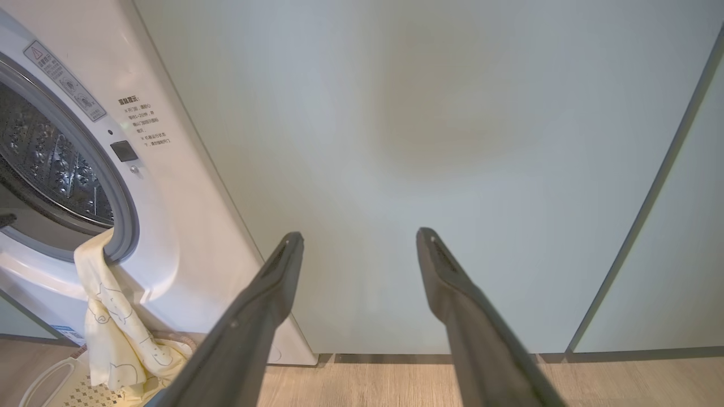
Question: Can you see whether the machine at (187, 226) or the hanging garment at (107, 316) is farther from the camera? Reply in plain English.
Answer: Between the hanging garment at (107, 316) and the machine at (187, 226), the one that lies farther from the camera is the hanging garment.

Question: how far away is the point at (332, 232) from the camera in this shot
Roughly is fine. Reply in plain English.
Answer: Looking through the camera, the point at (332, 232) is about 12 inches away.

Question: What depth would a depth sensor at the camera report for the point at (590, 315)? Roughly is fine. Reply in plain English.
Answer: The picture puts the point at (590, 315) at a depth of 14 inches.

Question: The point at (288, 372) is how far from the camera? Roughly is fine. Reply in plain English.
Answer: The point at (288, 372) appears at a camera distance of 22 inches.

Question: Tell me the distance from the viewpoint to the point at (230, 215). Roughly is fine. Reply in plain English.
Answer: The distance from the camera to the point at (230, 215) comes out to 12 inches.

